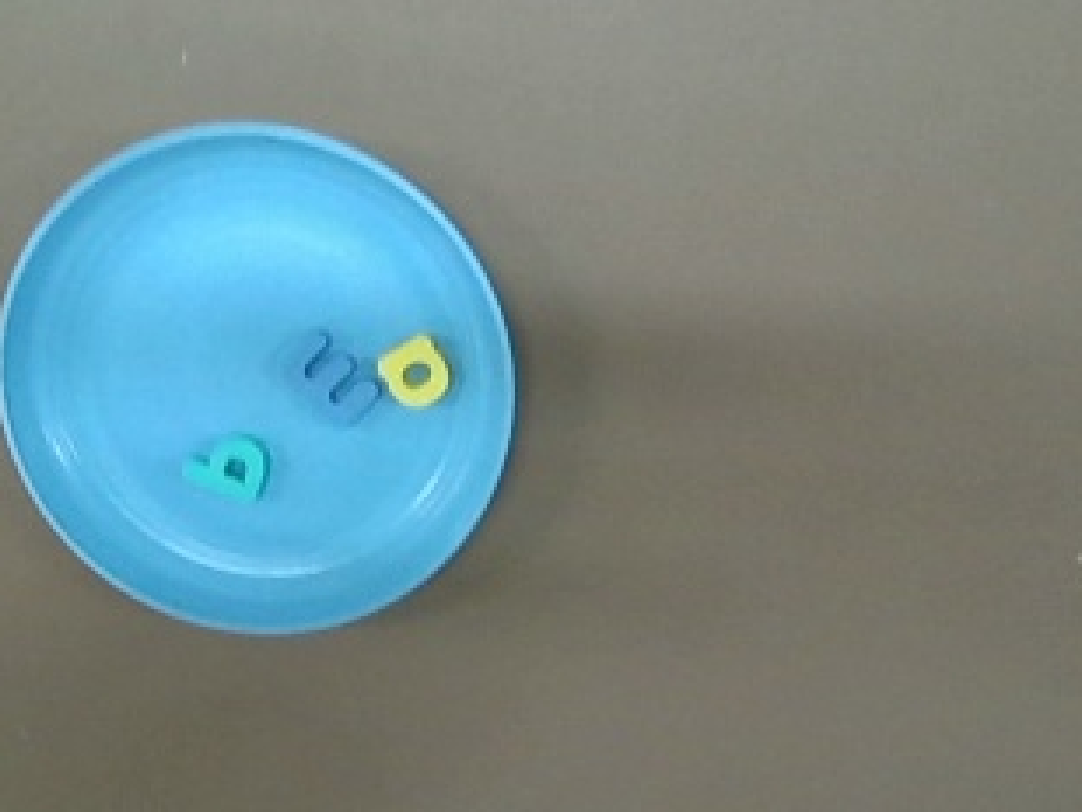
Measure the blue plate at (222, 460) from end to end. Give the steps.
Real size ≈ 19.6 cm
Edges: (70, 192), (438, 561)
Size in pixels = √((438 − 70)² + (561 − 192)²) = 521 px
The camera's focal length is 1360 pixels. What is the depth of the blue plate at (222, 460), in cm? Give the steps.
Distance from the camera = focal length × real size ÷ size in pixels = 1360 × 19.6 ÷ 521 = 51.2 cm
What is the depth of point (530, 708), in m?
0.582
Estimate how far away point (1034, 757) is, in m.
0.585
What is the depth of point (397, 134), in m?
0.510
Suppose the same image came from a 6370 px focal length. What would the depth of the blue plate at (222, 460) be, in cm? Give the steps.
Distance from the camera = focal length × real size ÷ size in pixels = 6370 × 19.6 ÷ 521 = 239.6 cm
